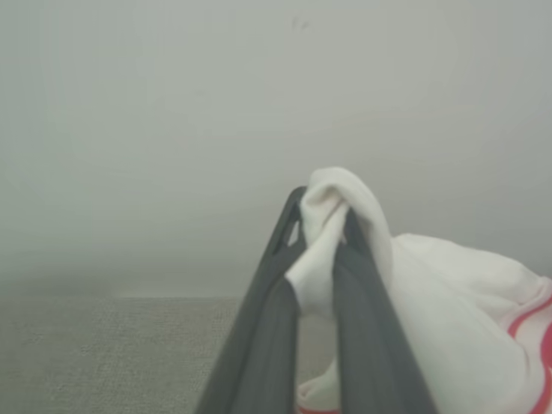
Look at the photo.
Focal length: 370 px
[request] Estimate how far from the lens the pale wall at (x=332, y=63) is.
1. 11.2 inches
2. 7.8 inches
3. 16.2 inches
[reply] 3
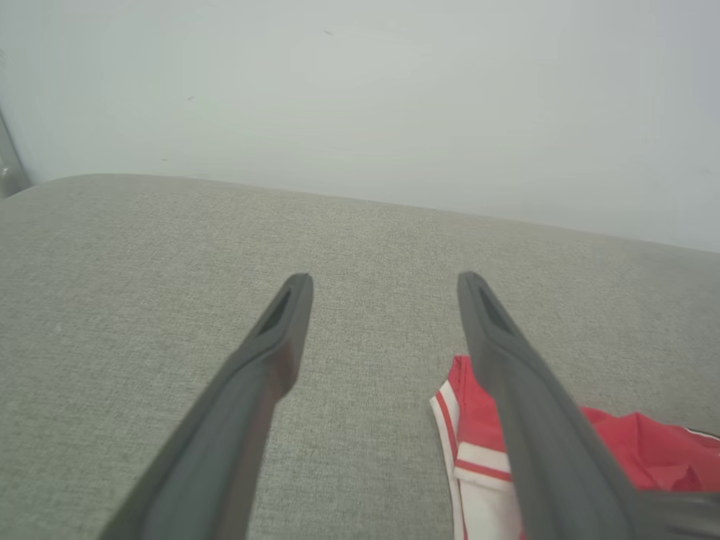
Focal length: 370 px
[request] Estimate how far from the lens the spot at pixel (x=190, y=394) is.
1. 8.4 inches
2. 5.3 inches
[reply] 1
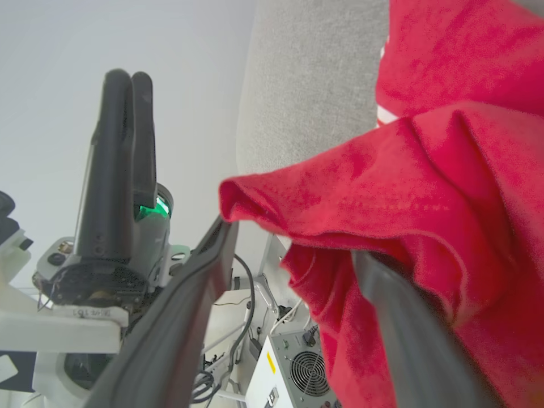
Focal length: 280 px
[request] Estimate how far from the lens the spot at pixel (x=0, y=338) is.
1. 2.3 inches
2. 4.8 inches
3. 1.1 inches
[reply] 2
